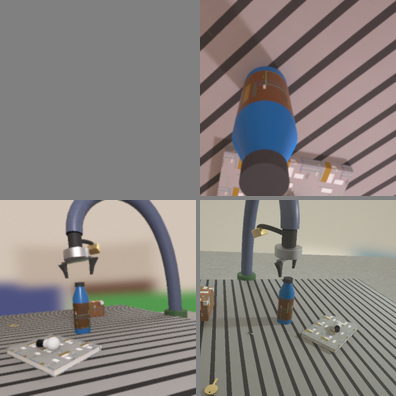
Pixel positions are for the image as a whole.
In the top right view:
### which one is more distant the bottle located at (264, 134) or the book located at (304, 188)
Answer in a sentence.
Of the bottle located at (264, 134) and the book located at (304, 188), the one with the larger depth is the book.

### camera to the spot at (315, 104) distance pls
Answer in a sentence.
The spot at (315, 104) lies at roughly 29.6 cm from the camera.

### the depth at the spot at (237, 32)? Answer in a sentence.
The spot at (237, 32) sits 25.0 cm from the camera.

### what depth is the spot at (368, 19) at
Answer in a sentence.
Seen from the camera, the spot at (368, 19) lies at a depth of 26.2 cm.

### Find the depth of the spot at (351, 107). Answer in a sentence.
Along the camera's viewing axis, the spot at (351, 107) is 30.3 cm out.

